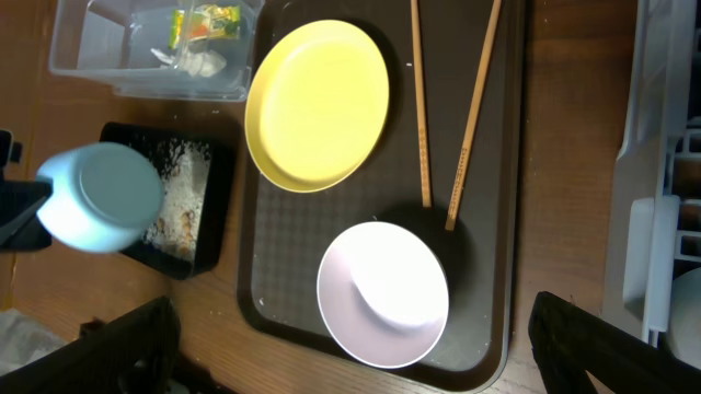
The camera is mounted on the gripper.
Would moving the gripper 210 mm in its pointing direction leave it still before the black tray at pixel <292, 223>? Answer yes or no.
Yes.
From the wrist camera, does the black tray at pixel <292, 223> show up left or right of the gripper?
Left.
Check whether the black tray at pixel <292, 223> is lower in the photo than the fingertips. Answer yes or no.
No.
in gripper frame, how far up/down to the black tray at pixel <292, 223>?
124 mm down.
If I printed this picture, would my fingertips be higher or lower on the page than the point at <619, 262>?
Lower.
